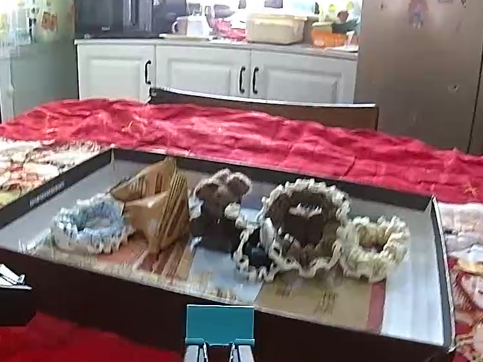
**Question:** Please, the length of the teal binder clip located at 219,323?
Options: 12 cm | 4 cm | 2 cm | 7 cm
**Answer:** 2 cm

